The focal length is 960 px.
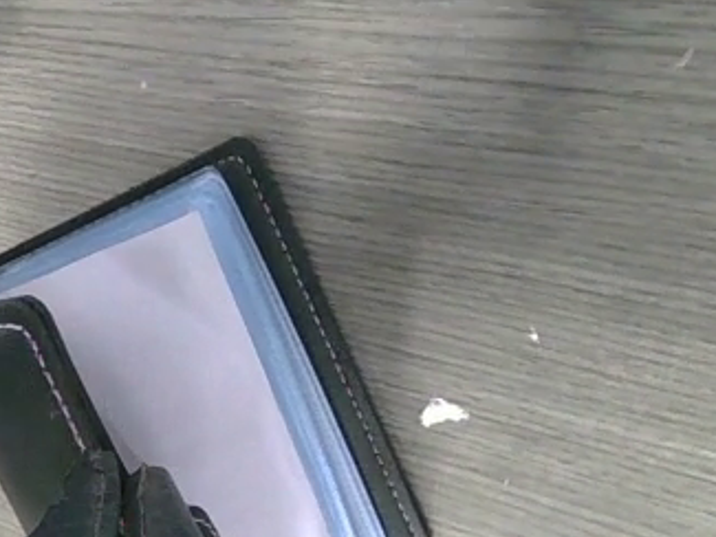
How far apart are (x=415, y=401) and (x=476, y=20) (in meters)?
0.079

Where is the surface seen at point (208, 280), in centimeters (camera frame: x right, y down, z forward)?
(-2.9, 0.2, 18.1)

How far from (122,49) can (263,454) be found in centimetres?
9.6

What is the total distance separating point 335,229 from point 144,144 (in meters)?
0.050

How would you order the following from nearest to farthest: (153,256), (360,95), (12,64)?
(153,256) < (360,95) < (12,64)

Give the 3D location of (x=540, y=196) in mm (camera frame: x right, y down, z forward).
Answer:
(32, -13, 190)

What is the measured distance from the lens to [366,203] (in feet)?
0.665

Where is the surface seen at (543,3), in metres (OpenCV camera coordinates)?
(0.030, -0.045, 0.179)

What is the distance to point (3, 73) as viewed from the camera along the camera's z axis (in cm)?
22.6

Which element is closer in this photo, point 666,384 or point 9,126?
point 666,384

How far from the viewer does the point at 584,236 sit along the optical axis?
189 millimetres

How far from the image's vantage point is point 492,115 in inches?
7.41

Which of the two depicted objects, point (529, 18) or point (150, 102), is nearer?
point (529, 18)

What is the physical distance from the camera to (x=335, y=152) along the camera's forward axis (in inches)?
7.94

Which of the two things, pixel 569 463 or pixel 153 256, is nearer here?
pixel 153 256

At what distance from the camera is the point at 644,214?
0.184 metres

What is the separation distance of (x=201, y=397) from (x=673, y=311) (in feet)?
0.284

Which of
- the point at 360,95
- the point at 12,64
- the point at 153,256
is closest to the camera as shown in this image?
the point at 153,256

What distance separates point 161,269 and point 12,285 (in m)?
0.028

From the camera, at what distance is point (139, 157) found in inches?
8.63

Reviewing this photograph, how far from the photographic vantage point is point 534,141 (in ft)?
0.613

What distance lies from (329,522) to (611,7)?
0.353ft

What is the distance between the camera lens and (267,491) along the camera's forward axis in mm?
186
